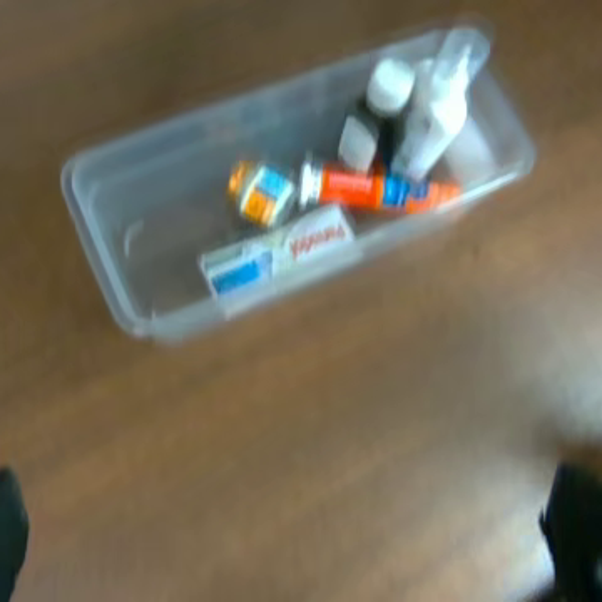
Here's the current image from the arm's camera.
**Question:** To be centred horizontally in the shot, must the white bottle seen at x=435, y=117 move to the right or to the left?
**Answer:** left

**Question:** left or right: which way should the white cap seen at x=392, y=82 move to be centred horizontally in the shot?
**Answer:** left

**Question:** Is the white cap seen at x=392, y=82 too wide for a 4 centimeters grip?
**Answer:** no

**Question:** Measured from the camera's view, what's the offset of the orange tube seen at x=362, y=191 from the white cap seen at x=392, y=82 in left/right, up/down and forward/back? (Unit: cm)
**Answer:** 1.1 centimeters left, 6.1 centimeters down, 7.6 centimeters forward

